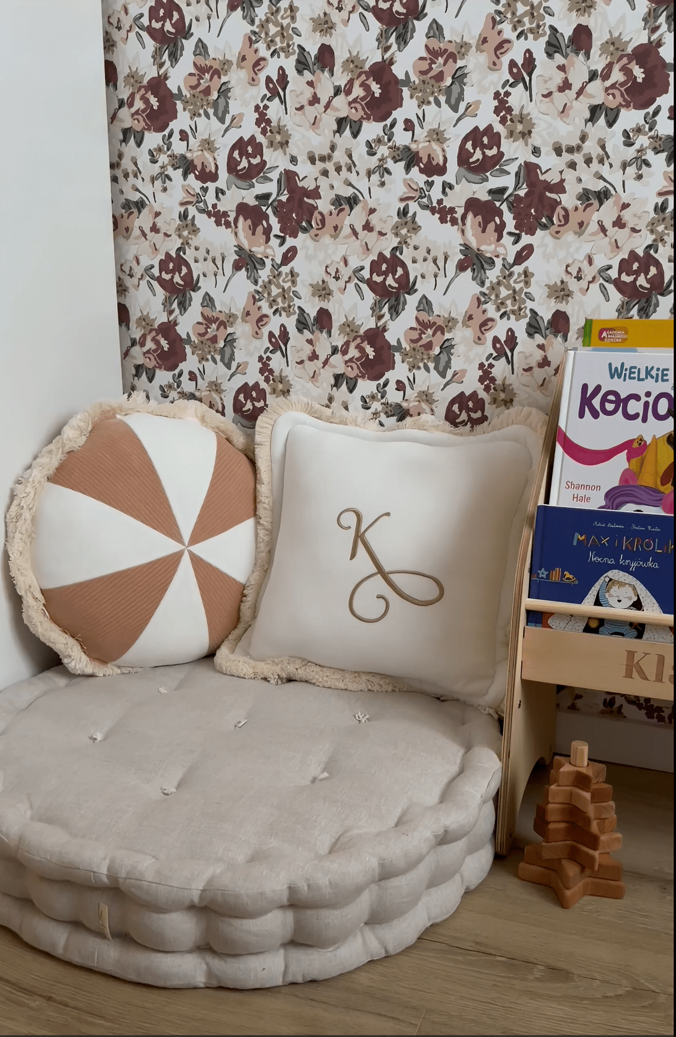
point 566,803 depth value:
174cm
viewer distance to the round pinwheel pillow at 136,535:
198cm
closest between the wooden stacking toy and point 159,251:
the wooden stacking toy
